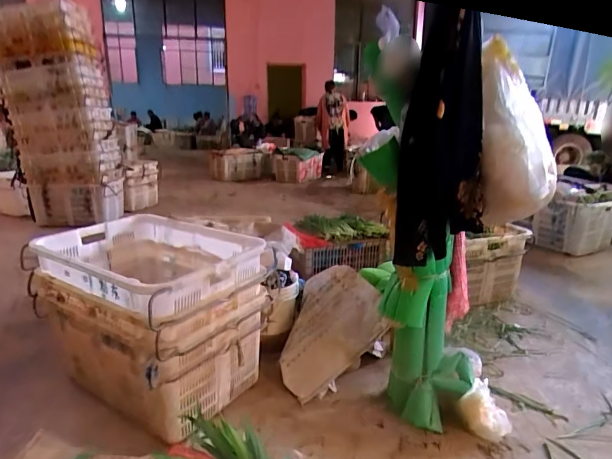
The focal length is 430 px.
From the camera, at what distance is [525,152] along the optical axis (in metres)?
1.01

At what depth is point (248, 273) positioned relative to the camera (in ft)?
4.30

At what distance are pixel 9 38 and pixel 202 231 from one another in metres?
1.80

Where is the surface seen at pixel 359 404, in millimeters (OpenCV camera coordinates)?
(181, 598, 1460)

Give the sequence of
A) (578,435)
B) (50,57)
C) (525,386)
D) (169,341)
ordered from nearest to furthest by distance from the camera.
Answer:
(169,341) → (578,435) → (525,386) → (50,57)

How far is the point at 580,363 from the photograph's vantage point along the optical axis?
172.1cm

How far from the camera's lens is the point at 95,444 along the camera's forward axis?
1390mm

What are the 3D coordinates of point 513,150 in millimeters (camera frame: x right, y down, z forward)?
(491, -187, 1027)

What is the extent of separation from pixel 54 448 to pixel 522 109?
5.138 ft

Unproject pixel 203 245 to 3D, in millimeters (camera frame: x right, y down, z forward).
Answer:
(-375, 60, 1551)

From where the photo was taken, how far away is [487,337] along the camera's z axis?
6.372ft

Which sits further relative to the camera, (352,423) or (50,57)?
(50,57)

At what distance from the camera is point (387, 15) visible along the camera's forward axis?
116.9cm

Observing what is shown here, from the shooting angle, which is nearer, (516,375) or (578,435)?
(578,435)

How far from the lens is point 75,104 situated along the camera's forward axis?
2.44 metres

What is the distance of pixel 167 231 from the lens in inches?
62.72

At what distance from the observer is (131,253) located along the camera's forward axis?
1.65 meters

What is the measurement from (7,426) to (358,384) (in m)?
1.25

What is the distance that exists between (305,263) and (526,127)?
1.43m

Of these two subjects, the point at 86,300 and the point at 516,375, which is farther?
the point at 516,375

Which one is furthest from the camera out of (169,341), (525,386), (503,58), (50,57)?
(50,57)

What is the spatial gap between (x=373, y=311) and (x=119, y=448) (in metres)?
0.96

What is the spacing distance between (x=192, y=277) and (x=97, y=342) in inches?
16.00
